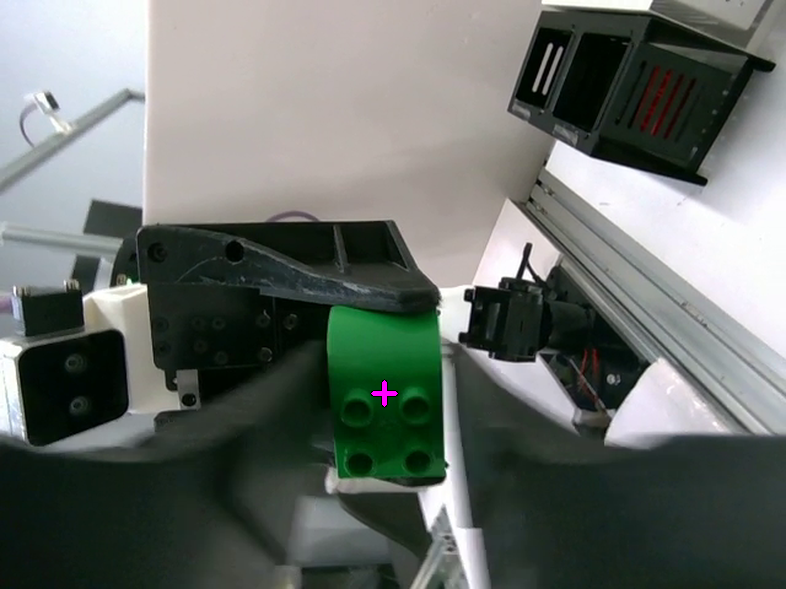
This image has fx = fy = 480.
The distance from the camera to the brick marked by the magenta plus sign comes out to 14 cm.
